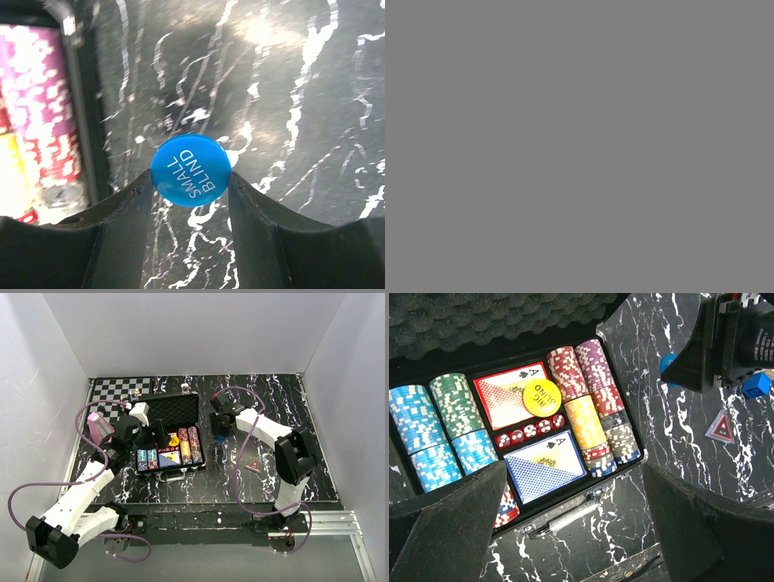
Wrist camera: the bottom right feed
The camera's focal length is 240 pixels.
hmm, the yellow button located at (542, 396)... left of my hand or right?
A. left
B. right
A. left

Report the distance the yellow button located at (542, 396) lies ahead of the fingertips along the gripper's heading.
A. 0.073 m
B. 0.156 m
B. 0.156 m

